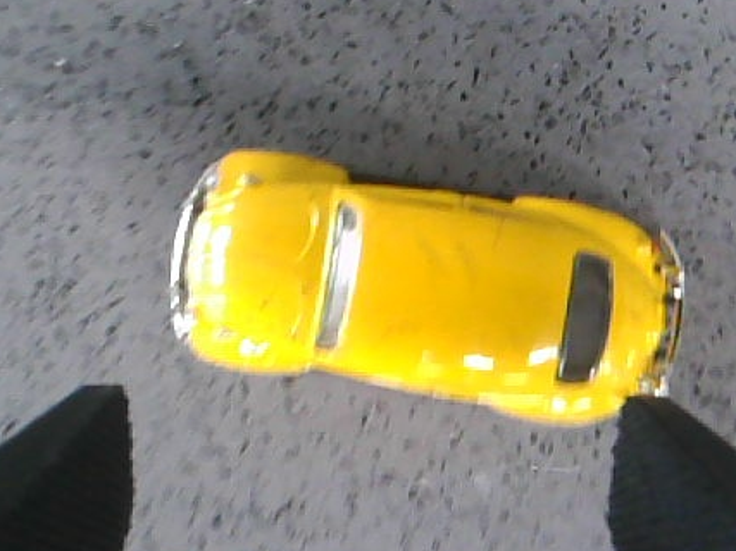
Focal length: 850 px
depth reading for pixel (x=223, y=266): 0.180 m.
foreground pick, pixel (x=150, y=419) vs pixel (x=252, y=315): Pixel (x=252, y=315).
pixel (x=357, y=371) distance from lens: 0.168 m.
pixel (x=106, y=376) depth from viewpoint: 0.208 m.
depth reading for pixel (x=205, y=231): 0.184 m.
